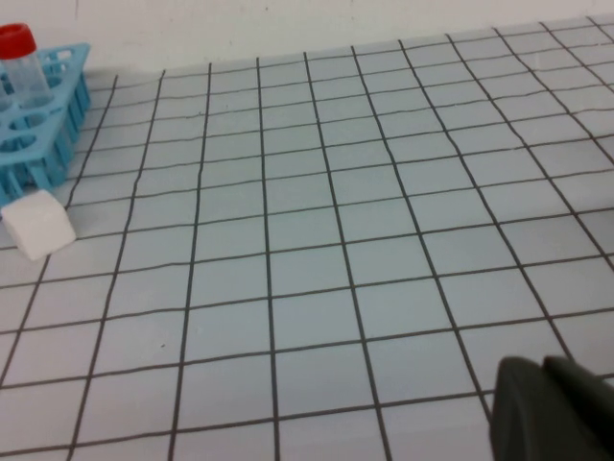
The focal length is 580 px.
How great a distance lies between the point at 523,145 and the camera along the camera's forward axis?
43.0 cm

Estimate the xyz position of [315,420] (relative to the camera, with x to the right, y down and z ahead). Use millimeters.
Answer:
(7, 85, 271)

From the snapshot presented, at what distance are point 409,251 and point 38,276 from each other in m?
0.23

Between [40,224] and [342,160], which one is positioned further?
[342,160]

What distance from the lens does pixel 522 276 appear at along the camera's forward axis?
0.33 metres

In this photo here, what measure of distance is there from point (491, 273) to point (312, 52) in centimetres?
33.7

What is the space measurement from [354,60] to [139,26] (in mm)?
208

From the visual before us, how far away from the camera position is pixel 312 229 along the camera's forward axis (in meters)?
0.38

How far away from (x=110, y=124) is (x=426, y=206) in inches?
11.18

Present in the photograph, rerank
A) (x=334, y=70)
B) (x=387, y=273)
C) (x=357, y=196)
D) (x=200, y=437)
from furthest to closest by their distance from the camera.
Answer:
(x=334, y=70)
(x=357, y=196)
(x=387, y=273)
(x=200, y=437)

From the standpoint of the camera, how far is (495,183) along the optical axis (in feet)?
1.30

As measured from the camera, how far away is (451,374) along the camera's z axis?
0.933 feet

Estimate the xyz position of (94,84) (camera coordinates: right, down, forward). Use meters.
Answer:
(-0.198, -0.149, 0.565)

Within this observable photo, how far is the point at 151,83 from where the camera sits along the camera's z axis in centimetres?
55.8

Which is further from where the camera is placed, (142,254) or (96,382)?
(142,254)

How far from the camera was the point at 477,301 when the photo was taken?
31.8cm

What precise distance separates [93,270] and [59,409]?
3.88 inches

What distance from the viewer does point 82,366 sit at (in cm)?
30.4

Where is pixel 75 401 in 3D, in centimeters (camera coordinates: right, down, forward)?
(-11.0, 8.0, 28.7)

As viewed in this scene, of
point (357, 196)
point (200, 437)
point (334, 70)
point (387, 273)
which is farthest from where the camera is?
point (334, 70)

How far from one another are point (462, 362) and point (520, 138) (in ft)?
0.72

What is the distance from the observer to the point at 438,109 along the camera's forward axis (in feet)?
1.57

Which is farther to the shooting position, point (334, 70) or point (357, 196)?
point (334, 70)
